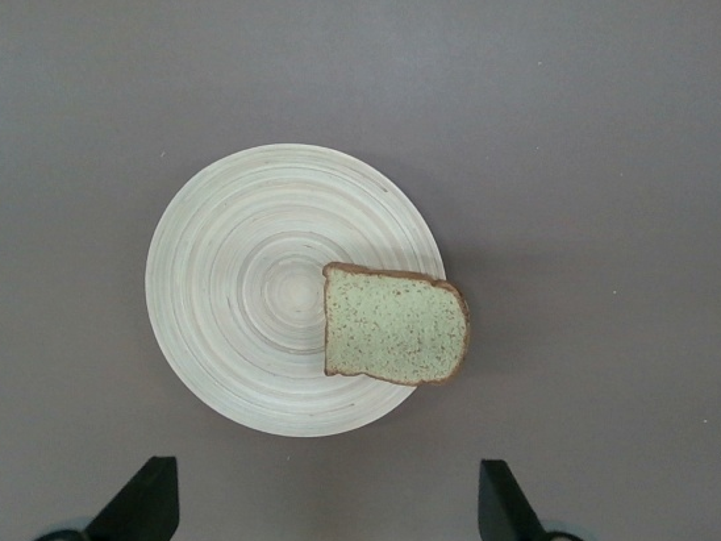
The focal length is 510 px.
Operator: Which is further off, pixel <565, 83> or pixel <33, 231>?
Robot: Pixel <33, 231>
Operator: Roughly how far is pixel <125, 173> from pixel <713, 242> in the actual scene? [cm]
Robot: 59.0 centimetres
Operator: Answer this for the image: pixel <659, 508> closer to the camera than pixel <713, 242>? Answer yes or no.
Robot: No
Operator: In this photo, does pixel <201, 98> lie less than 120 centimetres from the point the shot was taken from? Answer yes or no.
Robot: Yes
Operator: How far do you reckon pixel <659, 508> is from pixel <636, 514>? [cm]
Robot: 2.6 centimetres
